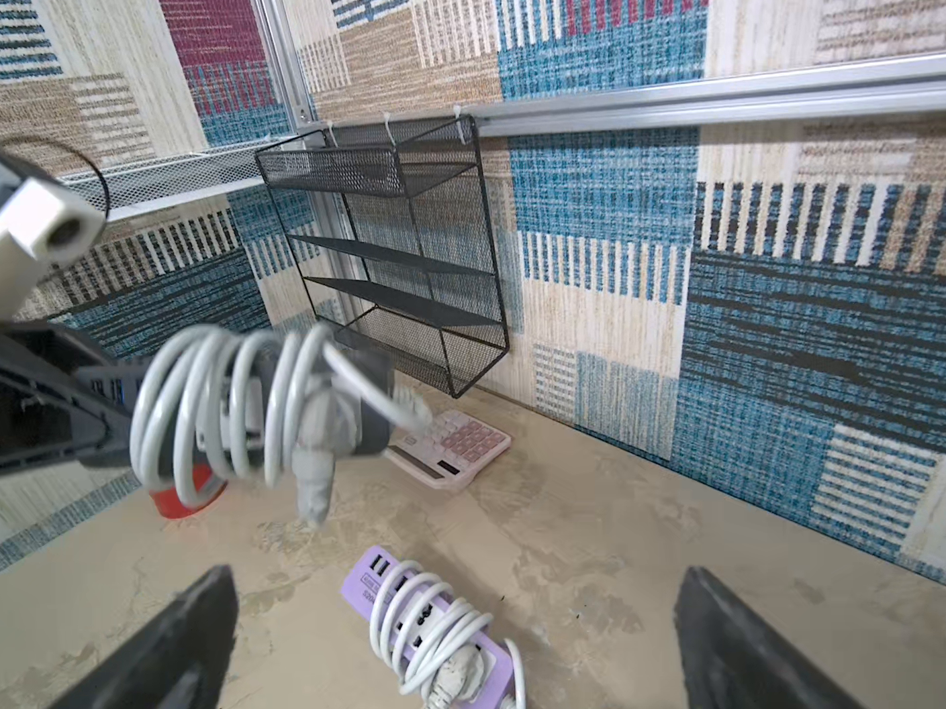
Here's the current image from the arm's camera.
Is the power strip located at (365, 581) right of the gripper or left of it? left
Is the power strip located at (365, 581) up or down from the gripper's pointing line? down
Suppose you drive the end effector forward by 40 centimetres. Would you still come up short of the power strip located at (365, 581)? no
